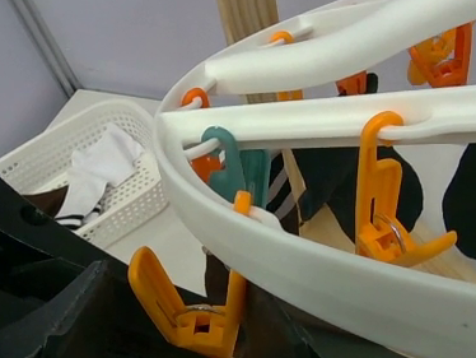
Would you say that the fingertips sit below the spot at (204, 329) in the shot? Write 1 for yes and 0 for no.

0

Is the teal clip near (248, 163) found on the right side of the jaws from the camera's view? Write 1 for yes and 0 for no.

1

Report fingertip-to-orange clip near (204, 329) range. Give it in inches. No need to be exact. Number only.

1

